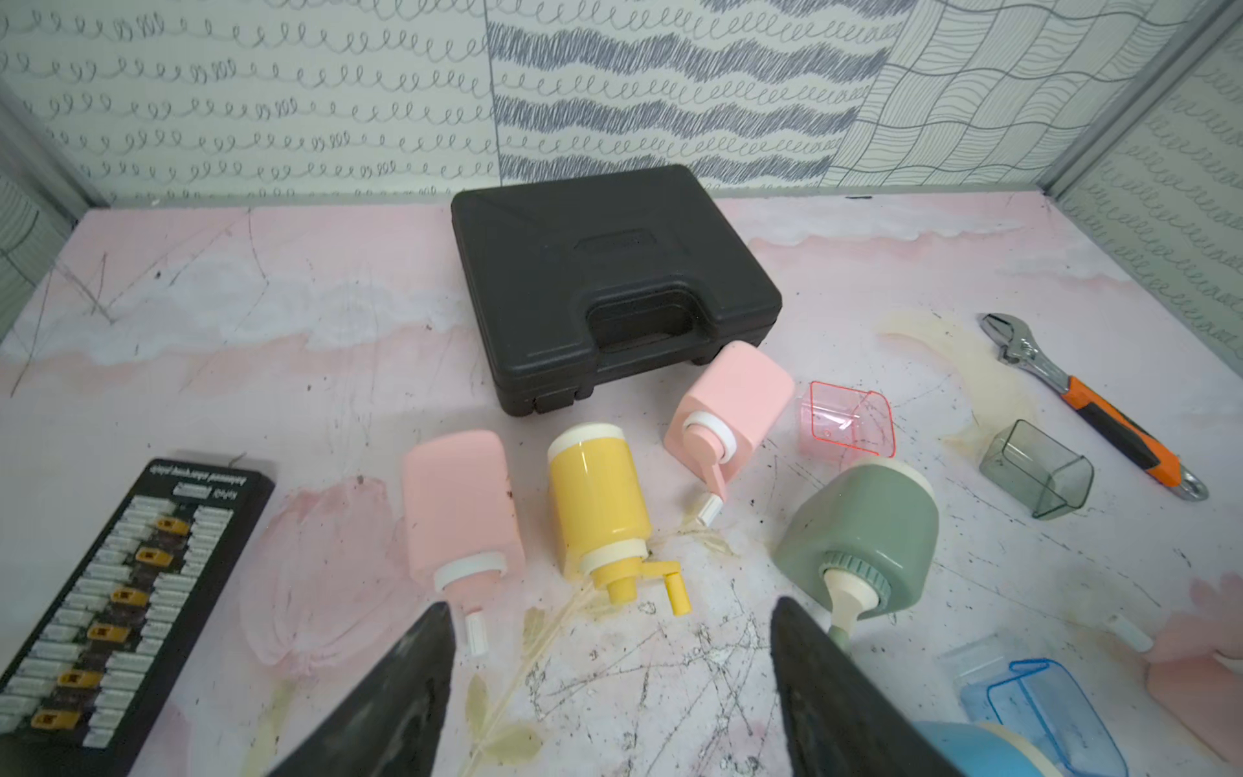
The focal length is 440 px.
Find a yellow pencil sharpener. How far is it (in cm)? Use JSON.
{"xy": [593, 478], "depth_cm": 22.7}
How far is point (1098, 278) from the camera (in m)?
0.518
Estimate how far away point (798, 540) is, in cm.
26.5
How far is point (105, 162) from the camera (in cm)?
40.1
